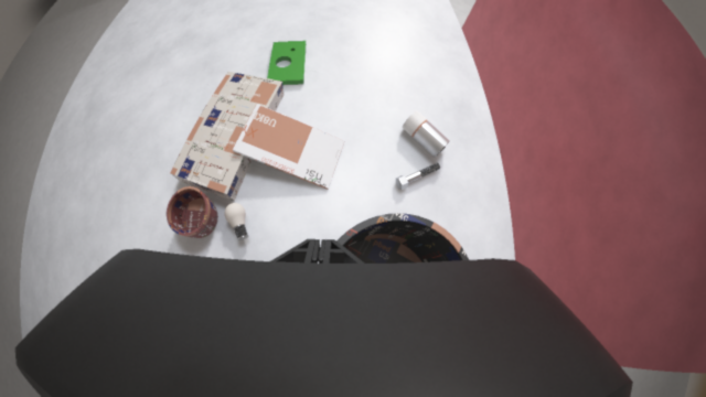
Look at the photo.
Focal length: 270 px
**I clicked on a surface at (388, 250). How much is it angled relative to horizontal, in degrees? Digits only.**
0

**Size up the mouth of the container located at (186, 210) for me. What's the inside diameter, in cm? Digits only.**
4.2

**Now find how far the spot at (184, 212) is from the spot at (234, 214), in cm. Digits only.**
6.2

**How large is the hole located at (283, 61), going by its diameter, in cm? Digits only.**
2.1

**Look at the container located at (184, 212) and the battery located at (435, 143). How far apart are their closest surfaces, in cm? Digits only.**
21.3

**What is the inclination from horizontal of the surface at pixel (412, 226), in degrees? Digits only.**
89

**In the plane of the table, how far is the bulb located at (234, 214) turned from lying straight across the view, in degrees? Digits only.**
66

